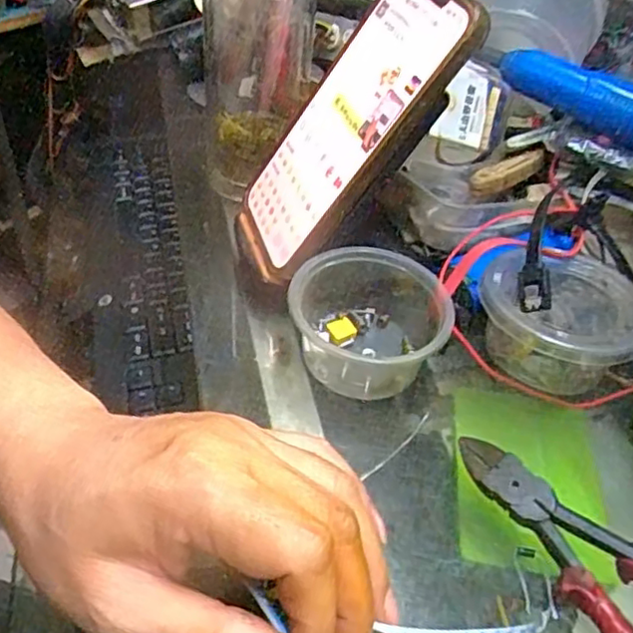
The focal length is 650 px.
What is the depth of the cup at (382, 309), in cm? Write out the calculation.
Edge pixels: (288, 312), (455, 312)
True size: about 8.4 cm
Size in pixels = 455 - 288 = 167 px
Distance from the camera = focal length * true size / size in pixels = 650 * 8.4 / 167 = 32.7 cm
